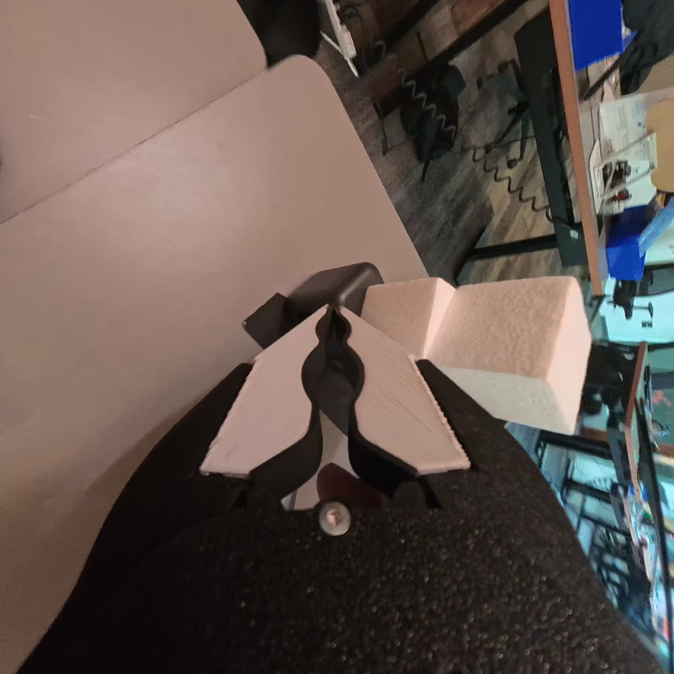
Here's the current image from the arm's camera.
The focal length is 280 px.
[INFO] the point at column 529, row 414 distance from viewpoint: 11.8 cm
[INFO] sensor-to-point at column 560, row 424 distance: 11.2 cm
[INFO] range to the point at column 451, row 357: 12.5 cm
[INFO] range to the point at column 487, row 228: 200.8 cm
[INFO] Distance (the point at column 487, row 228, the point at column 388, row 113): 110.0 cm
